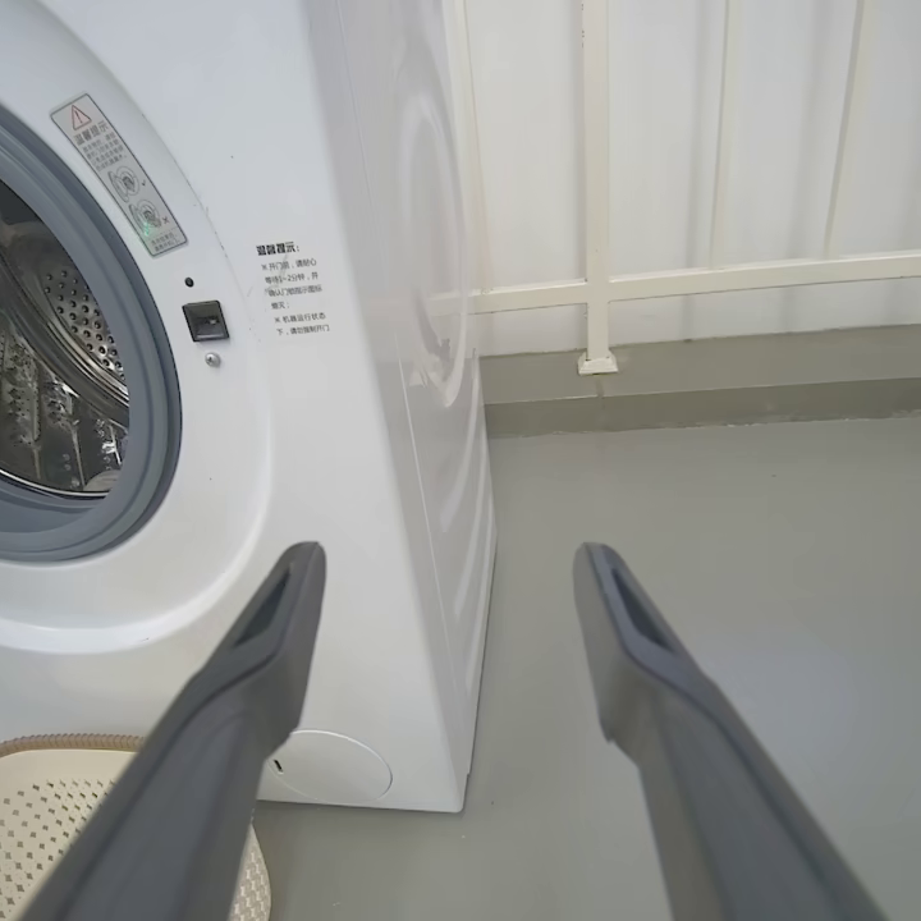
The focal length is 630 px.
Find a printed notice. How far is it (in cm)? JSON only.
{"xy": [291, 270], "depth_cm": 29.8}
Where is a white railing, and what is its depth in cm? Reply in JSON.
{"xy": [598, 289], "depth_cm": 94.3}
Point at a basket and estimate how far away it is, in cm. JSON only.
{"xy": [17, 801], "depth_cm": 50.8}
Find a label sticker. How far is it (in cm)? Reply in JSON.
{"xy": [79, 119], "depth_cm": 29.2}
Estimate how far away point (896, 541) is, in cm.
73.9
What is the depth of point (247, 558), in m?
0.395
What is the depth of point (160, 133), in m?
0.277
